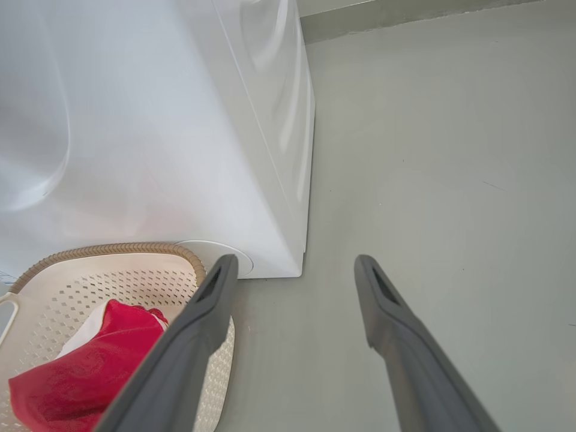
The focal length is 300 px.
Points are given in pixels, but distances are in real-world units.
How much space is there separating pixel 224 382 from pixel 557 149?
615 mm

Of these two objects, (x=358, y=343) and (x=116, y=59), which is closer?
(x=116, y=59)

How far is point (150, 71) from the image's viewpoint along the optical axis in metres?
0.191

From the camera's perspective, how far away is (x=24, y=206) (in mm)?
320

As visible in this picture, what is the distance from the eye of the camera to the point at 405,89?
673mm

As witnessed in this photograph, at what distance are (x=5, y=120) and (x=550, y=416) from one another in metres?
0.589

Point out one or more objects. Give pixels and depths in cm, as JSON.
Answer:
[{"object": "white boxy washing machine", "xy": [143, 119], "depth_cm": 22.0}]

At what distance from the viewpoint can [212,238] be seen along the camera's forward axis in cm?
34.3

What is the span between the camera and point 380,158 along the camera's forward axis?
0.559 m

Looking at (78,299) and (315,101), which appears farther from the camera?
(315,101)

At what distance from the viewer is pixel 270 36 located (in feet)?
1.111

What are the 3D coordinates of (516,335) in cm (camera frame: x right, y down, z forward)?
(26.7, 13.9, 32.7)

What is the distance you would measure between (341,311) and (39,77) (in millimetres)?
389

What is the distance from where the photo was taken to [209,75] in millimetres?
193

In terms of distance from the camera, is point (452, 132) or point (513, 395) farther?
point (452, 132)

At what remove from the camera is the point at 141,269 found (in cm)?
38.7

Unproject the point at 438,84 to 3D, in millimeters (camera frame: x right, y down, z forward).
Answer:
(324, -282, 654)

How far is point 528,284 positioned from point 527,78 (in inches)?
18.48
